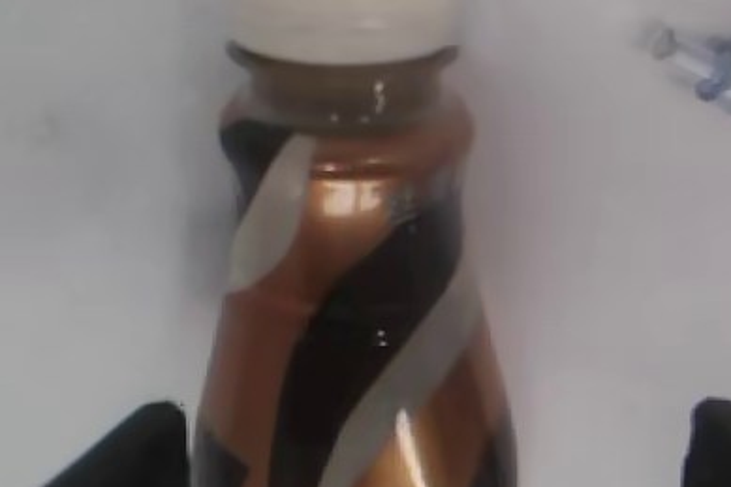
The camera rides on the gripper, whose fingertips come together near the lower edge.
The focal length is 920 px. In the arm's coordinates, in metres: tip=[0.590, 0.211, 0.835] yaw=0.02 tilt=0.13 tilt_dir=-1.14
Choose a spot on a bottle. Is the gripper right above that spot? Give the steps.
Bottle: pixel (356, 471)
Where the gripper would land: (432, 386)
Offset right in the picture: about -0.011 m
Offset up in the picture: about -0.011 m
Picture right, in the arm's axes = (cos(yaw), sin(yaw)) = (cos(0.02), sin(0.02)) = (1.000, 0.020)
Picture up, in the arm's axes = (-sin(yaw), cos(yaw)) = (-0.020, 1.000)
Move = offset right * picture right + offset up * picture up = -0.011 * (1.000, 0.020) + (-0.011) * (-0.020, 1.000) = (-0.011, -0.011) m
Goal = tip + move = (0.590, 0.211) + (-0.011, -0.011) = (0.579, 0.200) m
Length of the move = sqrt((-0.011)^2 + (-0.011)^2) = 0.016 m
Lined up (within 0.02 m)? 0.016 < 0.02, so yes
